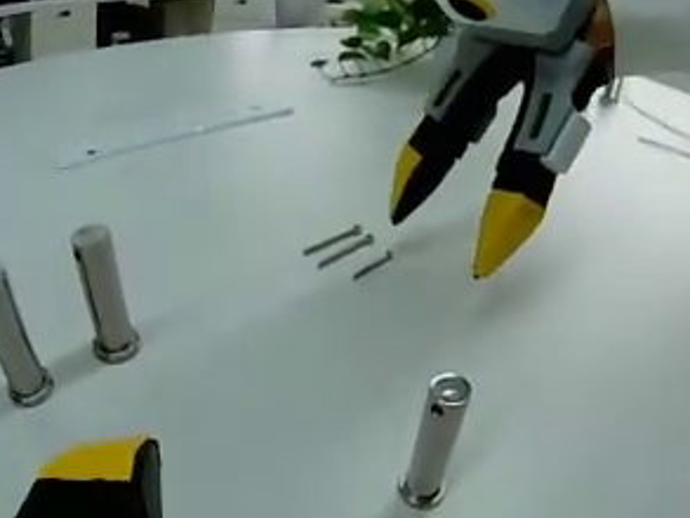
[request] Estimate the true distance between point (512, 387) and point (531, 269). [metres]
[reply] 0.122m
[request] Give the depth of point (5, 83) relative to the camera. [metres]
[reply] 0.653m
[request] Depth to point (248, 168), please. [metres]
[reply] 0.432m
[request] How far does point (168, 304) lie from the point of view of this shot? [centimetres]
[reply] 26.9cm
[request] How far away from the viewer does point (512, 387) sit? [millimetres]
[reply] 236mm
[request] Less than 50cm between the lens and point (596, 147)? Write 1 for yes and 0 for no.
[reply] 0
